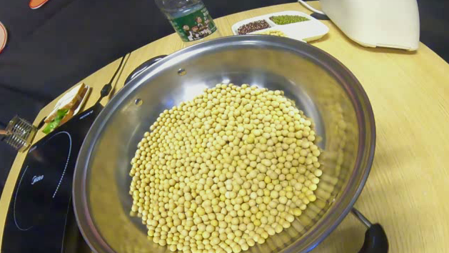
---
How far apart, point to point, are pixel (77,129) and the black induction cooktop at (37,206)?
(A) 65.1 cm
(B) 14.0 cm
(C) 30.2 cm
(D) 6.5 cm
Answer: (B) 14.0 cm
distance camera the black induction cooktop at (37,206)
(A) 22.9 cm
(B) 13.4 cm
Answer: (A) 22.9 cm
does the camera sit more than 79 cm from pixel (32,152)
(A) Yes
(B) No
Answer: (B) No
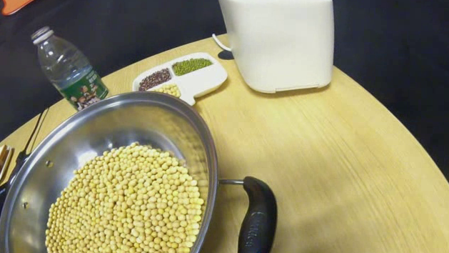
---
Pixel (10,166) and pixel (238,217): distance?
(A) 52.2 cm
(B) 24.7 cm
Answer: (A) 52.2 cm
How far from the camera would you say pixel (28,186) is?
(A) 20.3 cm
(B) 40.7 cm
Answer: (A) 20.3 cm
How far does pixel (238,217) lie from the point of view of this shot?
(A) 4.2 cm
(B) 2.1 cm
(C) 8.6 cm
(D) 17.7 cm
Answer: (D) 17.7 cm
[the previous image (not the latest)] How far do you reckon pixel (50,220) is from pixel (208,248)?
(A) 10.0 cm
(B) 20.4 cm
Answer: (B) 20.4 cm
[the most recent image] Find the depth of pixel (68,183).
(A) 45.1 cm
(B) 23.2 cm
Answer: (B) 23.2 cm
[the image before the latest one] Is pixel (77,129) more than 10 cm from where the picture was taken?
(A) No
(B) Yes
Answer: (B) Yes
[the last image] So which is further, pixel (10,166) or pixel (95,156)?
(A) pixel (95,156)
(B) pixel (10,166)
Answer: (B) pixel (10,166)
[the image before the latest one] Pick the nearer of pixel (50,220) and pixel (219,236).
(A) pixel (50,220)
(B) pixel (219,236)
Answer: (B) pixel (219,236)
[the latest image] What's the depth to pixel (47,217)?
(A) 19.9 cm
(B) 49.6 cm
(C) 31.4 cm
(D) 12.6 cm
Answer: (A) 19.9 cm
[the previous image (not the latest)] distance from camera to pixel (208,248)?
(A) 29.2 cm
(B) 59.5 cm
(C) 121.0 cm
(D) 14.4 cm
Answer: (D) 14.4 cm
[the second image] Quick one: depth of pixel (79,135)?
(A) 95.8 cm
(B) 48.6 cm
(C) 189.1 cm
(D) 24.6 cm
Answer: (D) 24.6 cm
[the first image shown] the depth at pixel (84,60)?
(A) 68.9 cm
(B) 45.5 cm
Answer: (A) 68.9 cm
